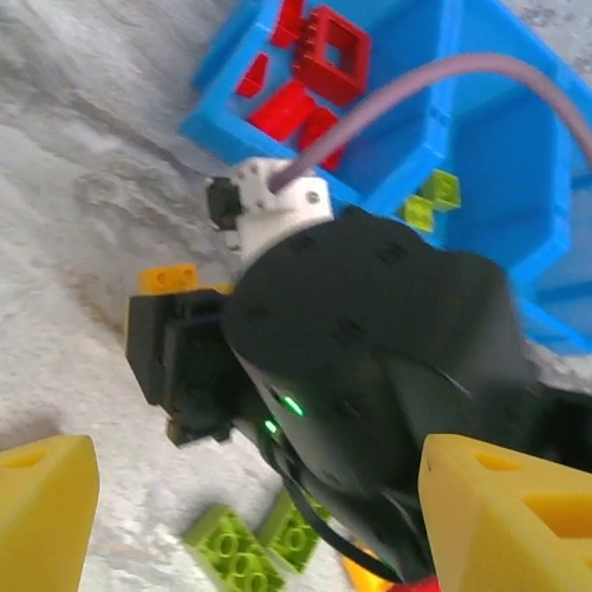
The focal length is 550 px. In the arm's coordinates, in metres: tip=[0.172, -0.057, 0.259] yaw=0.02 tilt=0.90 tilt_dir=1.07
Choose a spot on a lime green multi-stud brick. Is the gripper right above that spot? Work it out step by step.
Lime green multi-stud brick: pixel (286, 533)
Where the gripper would land: (15, 438)
Error right in the picture ≈ 0.169 m
Error up in the picture ≈ -0.058 m
Picture right, in the arm's axes = (cos(yaw), sin(yaw)) = (cos(0.02), sin(0.02)) = (1.000, 0.020)
Picture up, in the arm's axes = (-sin(yaw), cos(yaw)) = (-0.020, 1.000)
Move = error right × picture right + error up × picture up = 0.169 × (1.000, 0.020) + (-0.058) × (-0.020, 1.000) = (0.170, -0.055) m
Target = tip + move = (0.172, -0.057) + (0.170, -0.055) = (0.342, -0.112) m
Distance to move = √(0.170² + (-0.055)²) = 0.179 m
Lined up (within 0.02 m)? 0.179 ≥ 0.02, so no
